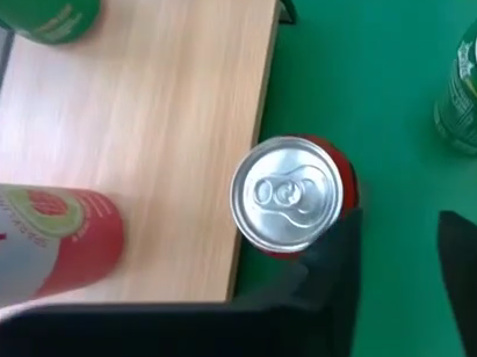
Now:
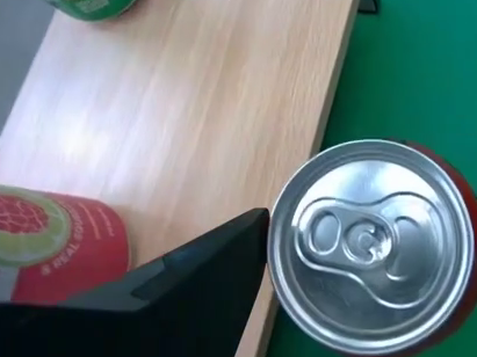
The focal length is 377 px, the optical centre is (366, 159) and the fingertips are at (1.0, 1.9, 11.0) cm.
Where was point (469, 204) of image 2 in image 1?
[341, 169]
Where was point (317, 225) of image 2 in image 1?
[258, 188]
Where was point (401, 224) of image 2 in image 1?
[305, 183]
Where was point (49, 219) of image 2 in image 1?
[67, 205]
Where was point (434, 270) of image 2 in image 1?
[324, 205]
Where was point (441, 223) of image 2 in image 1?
[327, 180]
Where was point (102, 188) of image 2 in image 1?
[90, 181]
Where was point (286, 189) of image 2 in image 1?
[237, 171]
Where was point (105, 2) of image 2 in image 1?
[67, 32]
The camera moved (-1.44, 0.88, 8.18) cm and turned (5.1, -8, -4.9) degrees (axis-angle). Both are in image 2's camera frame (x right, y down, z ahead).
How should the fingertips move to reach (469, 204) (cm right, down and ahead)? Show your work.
Same point in image 1: (341, 169)
Lens distortion: small
Without the rotation = (341, 169) rotated by (-5.1, 8, 4.9) degrees = (391, 203)
Disparity in x = 391 − 469 = -78 px
Pixels from centre = 391 − 366 = 25 px
Depth = (focal length × move right − pixels from centre × move ahead) ÷ disparity = (377 × (-1.44) − 25 × 8.18) ÷ (-78) = (-542.88 − 204.5) ÷ (-78) = -747.38 ÷ (-78) = 9.6 cm
Right of the camera = (x − centre x) × depth ÷ focal length = (469 − 366) × 9.6 ÷ 377 = 2.6 cm
Down from the camera = (y − centre y) × depth ÷ focal length = (204 − 159) × 9.6 ÷ 377 = 1.1 cm
Offset = (right, down, depth) − fingertips = (2.6, 1.1, 9.6) − (1.0, 1.9, 11.0) = (1.6, -0.8, -1.4) cm
Would the fingertips close on that exact spot? maybe
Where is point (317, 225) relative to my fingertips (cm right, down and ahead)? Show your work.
Same point in image 1: (258, 188)
Lens distortion: small
Without the rotation = (258, 188) rotated by (-5.1, 8, 4.9) degrees = (309, 214)
Disparity in y = 214 − 225 = -11 px
Pixels from centre = 214 − 159 = 55 px
Depth = (focal length × move down − pixels from centre × move ahead) ÷ disparity = (377 × 0.88 − 55 × 8.18) ÷ (-11) = (331.76 − 449.9) ÷ (-11) = -118.14 ÷ (-11) = 10.7 cm
Right of the camera = (x − centre x) × depth ÷ focal length = (317 − 366) × 10.7 ÷ 377 = -1.4 cm
Down from the camera = (y − centre y) × depth ÷ focal length = (225 − 159) × 10.7 ÷ 377 = 1.9 cm
Offset = (right, down, depth) − fingertips = (-1.4, 1.9, 10.7) − (1.0, 1.9, 11.0) = (-2.4, 0.0, -0.3) cm
Would the fingertips close on that exact spot? maybe
